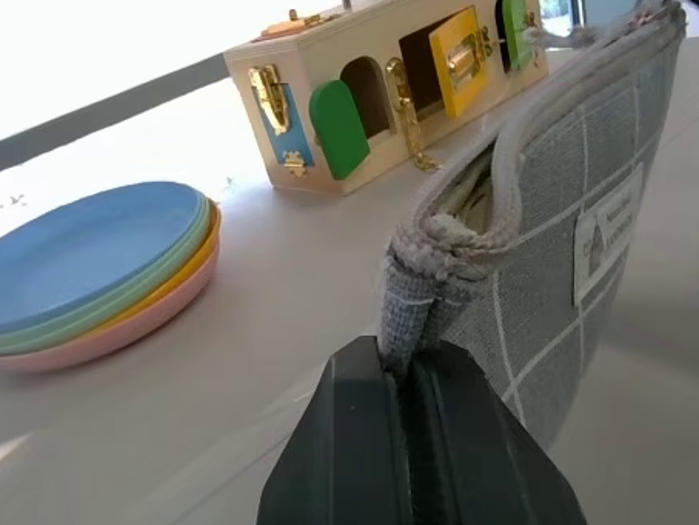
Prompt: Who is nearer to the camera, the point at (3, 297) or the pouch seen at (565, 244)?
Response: The pouch seen at (565, 244)

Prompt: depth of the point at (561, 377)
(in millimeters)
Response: 167 mm

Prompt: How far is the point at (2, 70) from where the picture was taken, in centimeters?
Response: 69.0 cm

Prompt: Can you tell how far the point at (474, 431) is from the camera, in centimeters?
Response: 6.8 cm

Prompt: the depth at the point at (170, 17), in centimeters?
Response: 78.2 cm

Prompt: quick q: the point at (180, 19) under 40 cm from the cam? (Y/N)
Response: N

